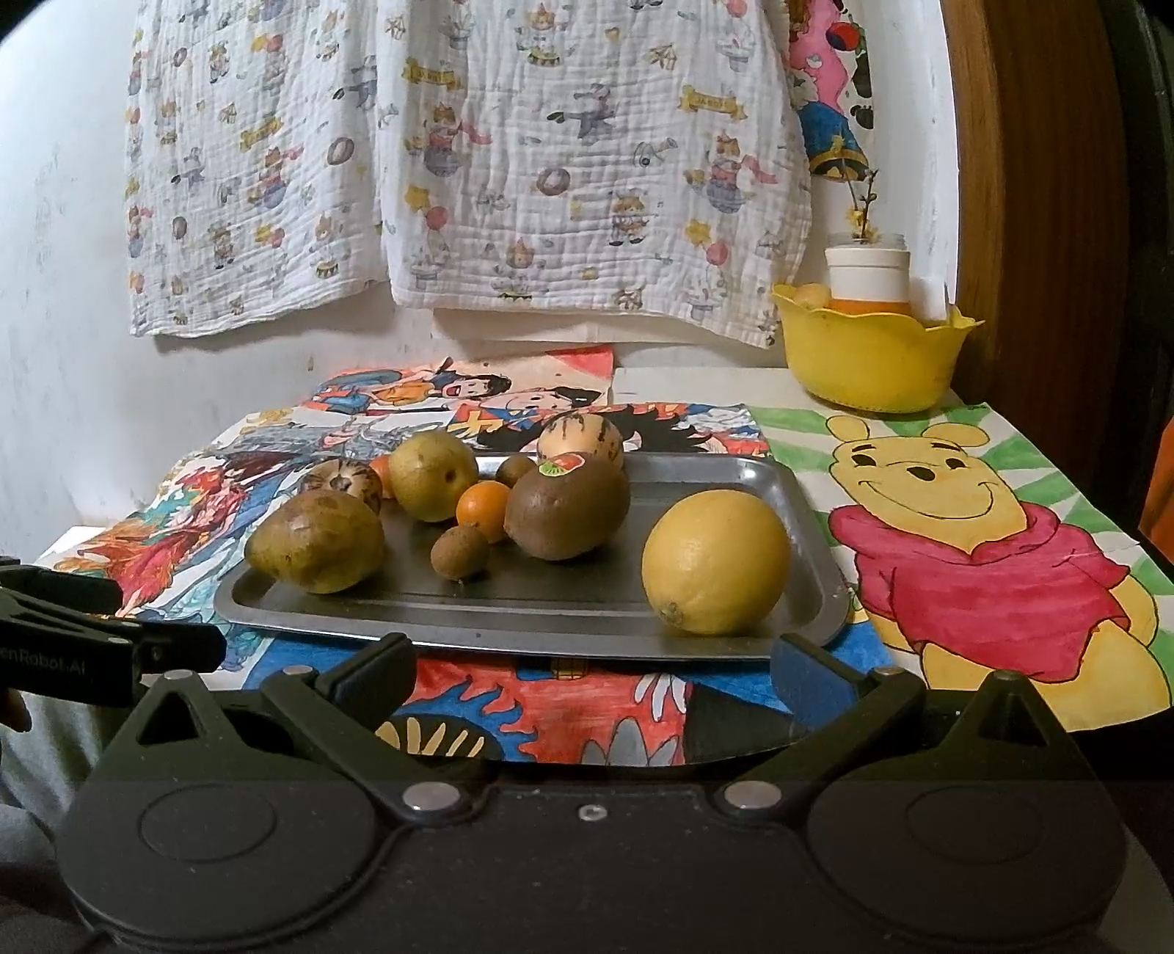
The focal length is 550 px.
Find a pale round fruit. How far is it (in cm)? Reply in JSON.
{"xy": [715, 564], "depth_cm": 18.7}
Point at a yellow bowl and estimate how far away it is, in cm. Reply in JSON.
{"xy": [878, 362], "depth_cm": 40.8}
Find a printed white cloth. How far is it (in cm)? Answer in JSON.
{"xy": [475, 153], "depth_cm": 49.7}
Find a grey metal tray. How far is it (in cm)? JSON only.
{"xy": [585, 607], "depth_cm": 24.3}
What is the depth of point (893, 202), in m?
0.495
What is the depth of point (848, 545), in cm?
27.2
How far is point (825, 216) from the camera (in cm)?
51.2
